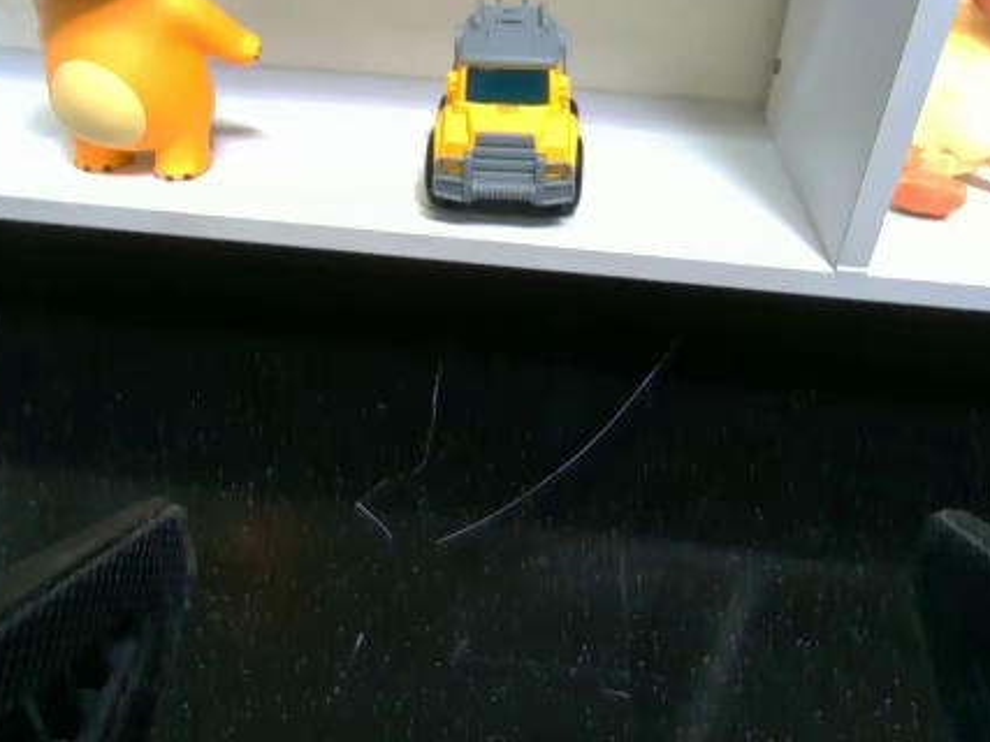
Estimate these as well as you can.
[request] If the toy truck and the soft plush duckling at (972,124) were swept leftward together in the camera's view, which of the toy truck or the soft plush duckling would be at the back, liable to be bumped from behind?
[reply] The soft plush duckling
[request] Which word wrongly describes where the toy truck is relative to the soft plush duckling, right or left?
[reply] Right
